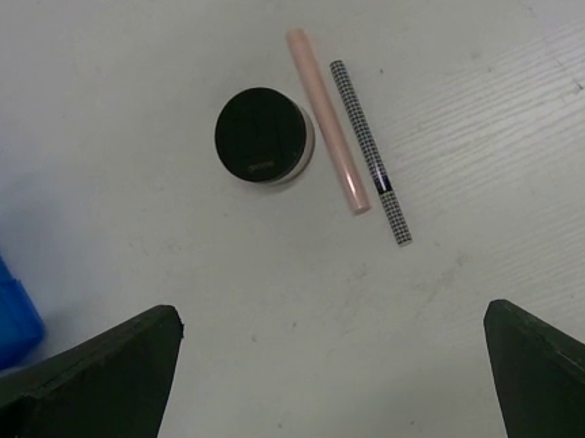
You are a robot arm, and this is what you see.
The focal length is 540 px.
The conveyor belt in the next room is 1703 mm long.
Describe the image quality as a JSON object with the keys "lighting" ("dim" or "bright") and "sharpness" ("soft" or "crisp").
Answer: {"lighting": "dim", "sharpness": "soft"}
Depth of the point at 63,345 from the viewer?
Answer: Approximately 44 cm
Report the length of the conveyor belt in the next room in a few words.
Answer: 1703 mm
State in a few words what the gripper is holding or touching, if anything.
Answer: Nothing; it's empty
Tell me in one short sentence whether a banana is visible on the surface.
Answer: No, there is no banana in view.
